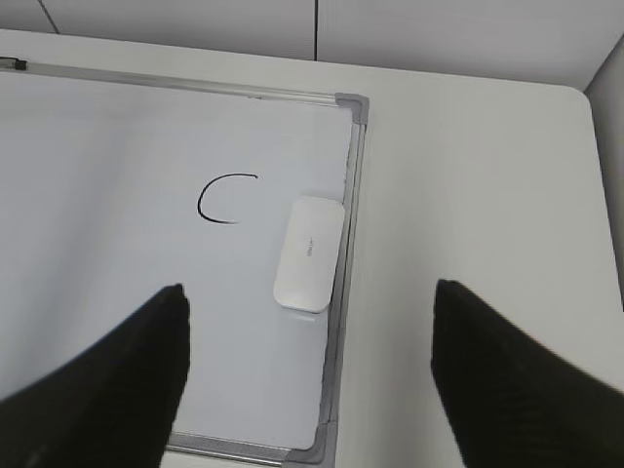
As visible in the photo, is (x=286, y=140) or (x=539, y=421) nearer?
(x=539, y=421)

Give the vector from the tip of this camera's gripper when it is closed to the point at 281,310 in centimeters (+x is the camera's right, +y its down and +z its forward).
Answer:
(-3.4, 7.5, 38.9)

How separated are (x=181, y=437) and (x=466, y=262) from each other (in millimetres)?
345

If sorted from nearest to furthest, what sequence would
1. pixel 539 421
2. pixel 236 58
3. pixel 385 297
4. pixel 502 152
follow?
pixel 539 421, pixel 385 297, pixel 502 152, pixel 236 58

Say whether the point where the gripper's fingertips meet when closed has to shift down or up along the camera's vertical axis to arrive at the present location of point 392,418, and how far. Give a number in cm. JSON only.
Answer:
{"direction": "down", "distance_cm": 17.1}

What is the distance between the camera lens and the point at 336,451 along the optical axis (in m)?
0.454

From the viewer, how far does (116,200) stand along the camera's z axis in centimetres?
57.9

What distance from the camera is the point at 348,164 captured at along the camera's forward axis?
0.595 metres

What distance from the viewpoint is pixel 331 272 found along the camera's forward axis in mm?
512

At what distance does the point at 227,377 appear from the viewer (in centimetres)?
48.2

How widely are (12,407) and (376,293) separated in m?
0.472

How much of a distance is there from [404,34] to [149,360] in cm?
64.9

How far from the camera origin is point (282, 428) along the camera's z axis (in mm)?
458

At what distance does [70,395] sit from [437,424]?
1.492 feet

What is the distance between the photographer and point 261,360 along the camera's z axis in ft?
1.603

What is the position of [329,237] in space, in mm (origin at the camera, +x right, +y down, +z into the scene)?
(16, 24, 533)

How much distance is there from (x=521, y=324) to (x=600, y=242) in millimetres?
142

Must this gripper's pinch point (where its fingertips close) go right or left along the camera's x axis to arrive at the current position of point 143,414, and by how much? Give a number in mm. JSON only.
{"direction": "left", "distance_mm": 31}

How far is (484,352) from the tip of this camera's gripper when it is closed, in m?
0.044

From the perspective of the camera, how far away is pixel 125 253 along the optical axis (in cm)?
54.6

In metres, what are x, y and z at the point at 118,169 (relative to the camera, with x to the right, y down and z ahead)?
(-0.244, -0.058, 0.598)

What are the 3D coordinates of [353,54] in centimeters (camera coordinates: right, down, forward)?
(5.7, -23.5, 69.7)

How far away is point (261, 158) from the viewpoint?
602 mm

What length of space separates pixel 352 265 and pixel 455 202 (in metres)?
0.150

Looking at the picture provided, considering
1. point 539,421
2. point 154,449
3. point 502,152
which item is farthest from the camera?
point 502,152

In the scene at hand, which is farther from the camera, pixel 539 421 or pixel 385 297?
pixel 385 297

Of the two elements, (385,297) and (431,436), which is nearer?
(431,436)
